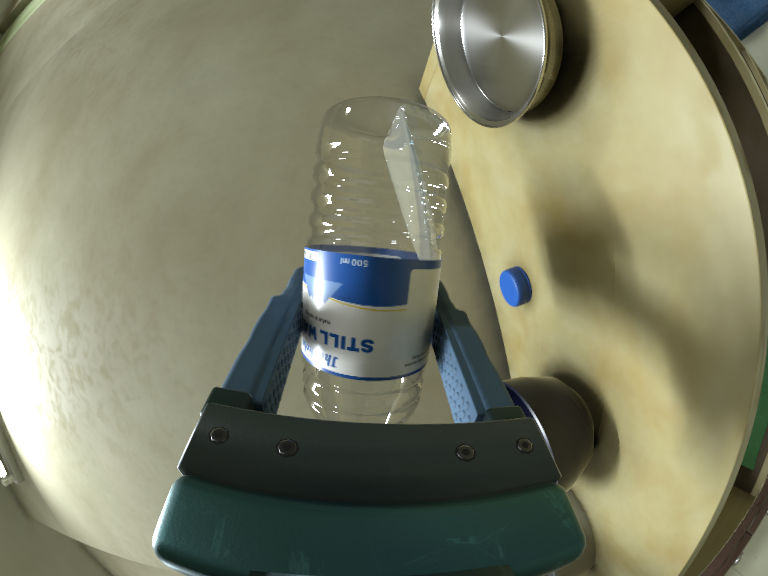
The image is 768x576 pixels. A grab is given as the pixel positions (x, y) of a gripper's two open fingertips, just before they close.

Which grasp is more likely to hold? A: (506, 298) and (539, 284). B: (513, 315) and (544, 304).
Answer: A

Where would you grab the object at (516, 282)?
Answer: [[507, 254], [528, 316]]

